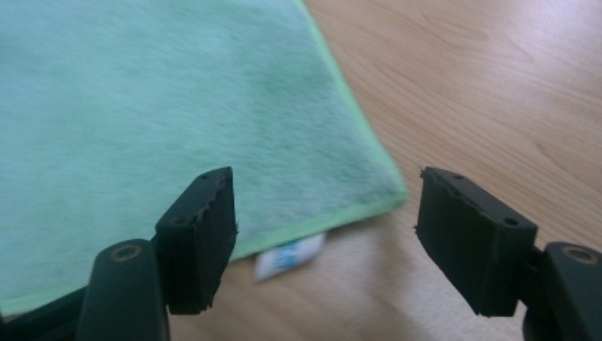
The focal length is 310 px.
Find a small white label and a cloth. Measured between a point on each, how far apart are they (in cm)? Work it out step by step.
Small white label: at (290, 256), depth ≈ 11.7 cm
Cloth: at (171, 107), depth ≈ 14.5 cm
Gap in the image plane ≈ 8.4 cm
Depth gap = 14.5 - 11.7 = 2.8 cm
Straight-line distance = sqrt(gap in the image plane^2 + depth gap^2) = sqrt(8.4^2 + 2.8^2) = 8.9 cm
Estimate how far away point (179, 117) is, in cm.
14.2
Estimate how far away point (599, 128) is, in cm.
14.2
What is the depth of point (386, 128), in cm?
14.1
